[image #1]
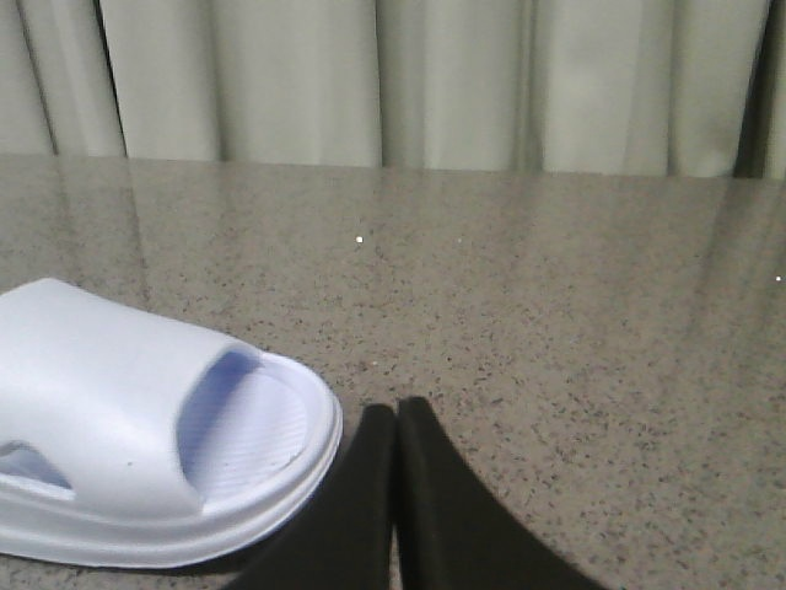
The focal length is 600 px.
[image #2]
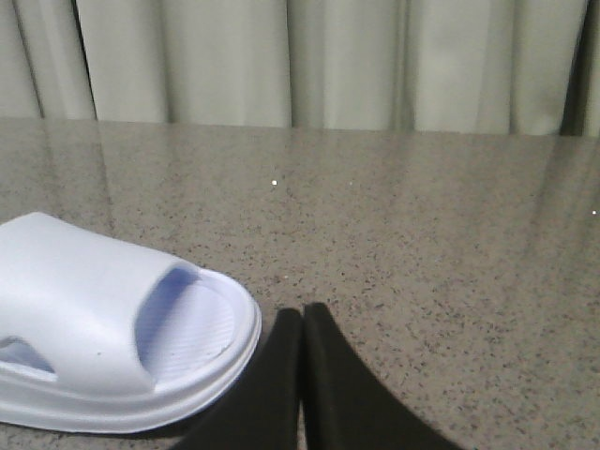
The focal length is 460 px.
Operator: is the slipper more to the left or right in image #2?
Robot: left
